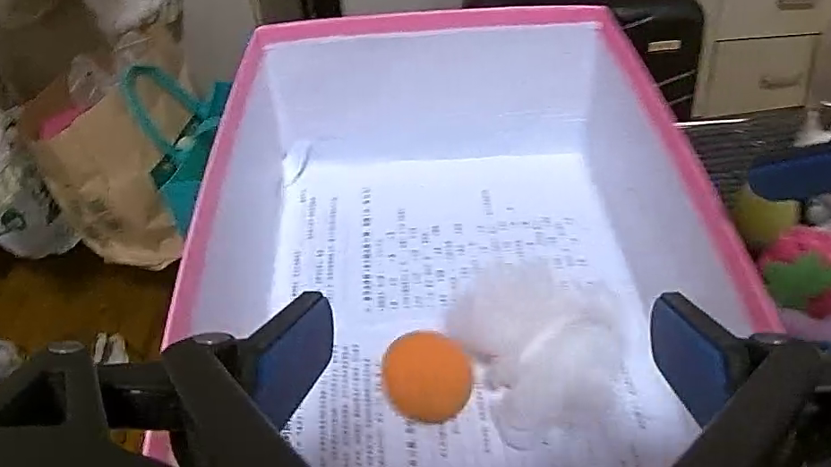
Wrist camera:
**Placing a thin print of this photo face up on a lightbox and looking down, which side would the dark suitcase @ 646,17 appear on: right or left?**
right

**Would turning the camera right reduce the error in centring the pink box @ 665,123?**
yes

